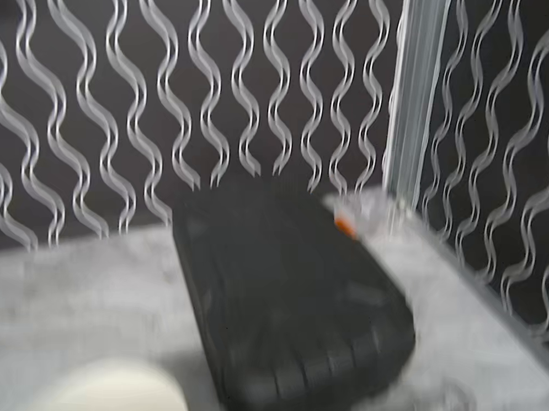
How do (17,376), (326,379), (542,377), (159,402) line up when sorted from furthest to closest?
1. (17,376)
2. (542,377)
3. (326,379)
4. (159,402)

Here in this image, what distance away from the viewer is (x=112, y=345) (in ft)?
1.056

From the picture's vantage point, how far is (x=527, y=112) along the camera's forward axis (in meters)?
0.326

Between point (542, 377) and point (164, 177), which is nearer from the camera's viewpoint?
point (542, 377)

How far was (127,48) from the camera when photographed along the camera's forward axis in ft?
1.330

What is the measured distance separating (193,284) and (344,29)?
32.6cm

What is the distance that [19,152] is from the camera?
42.9 centimetres

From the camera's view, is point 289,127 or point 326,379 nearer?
point 326,379

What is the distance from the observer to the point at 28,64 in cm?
39.5

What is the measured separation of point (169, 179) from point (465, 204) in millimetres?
361

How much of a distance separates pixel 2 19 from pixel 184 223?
24.8 cm

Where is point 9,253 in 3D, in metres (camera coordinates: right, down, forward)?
(-0.322, 0.057, 0.473)

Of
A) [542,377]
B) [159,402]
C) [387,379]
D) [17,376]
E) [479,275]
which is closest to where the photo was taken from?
[159,402]

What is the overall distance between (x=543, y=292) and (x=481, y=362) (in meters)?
0.110

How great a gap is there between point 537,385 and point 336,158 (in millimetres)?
331

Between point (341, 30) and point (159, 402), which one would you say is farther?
point (341, 30)

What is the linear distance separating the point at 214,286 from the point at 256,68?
262mm

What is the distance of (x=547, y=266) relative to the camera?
322 mm

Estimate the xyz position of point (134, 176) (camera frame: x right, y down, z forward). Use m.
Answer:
(-0.168, -0.032, 0.464)

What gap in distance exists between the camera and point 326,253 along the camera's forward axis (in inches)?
11.63

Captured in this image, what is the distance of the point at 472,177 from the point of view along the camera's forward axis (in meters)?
0.410

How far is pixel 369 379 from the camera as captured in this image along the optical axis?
0.223m

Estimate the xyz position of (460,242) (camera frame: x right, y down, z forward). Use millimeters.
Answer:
(233, 44, 444)
